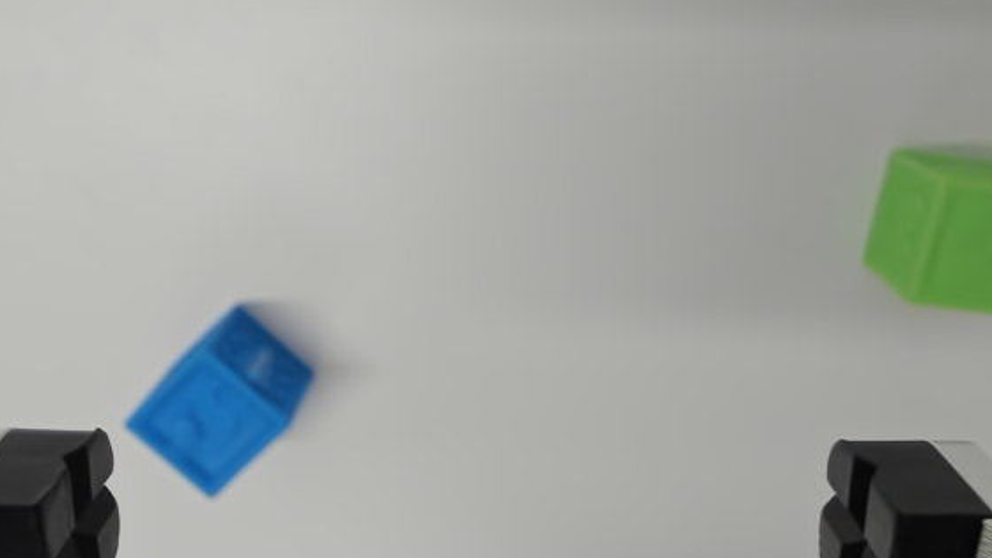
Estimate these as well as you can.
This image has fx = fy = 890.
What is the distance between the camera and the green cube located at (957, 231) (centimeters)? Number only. 37.0
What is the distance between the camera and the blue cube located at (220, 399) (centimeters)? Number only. 40.4
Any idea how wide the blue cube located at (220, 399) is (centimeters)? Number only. 7.5
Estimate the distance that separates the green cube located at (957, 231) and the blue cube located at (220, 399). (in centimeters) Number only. 32.3
